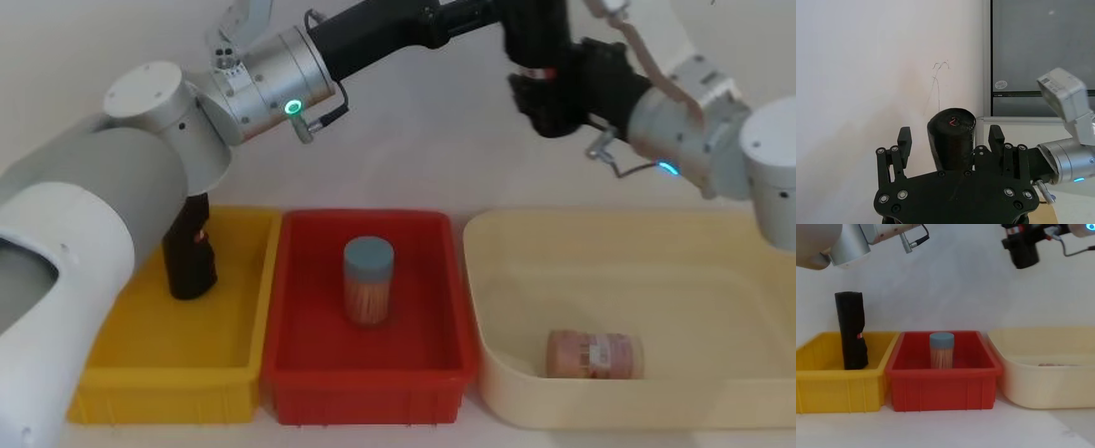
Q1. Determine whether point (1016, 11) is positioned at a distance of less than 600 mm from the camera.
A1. No

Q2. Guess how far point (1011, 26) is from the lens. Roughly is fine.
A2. 1121 mm

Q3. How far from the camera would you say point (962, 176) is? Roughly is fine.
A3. 125 mm

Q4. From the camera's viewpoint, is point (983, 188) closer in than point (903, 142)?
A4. Yes

